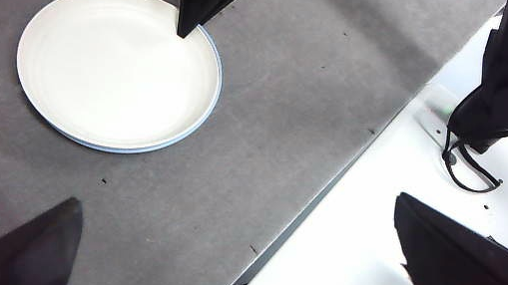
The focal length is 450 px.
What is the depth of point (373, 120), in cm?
57.4
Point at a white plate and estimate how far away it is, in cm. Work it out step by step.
Pixel: (107, 71)
Edges: (26, 28), (209, 112)
Size in the image = √((209 − 26)² + (112 − 28)²) = 201 px
Real size ≈ 21.5 cm
Depth = focal length × real size ÷ size in the image = 450 × 21.5 ÷ 201 = 48.1 cm
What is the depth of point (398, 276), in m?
0.462
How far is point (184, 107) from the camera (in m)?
0.501
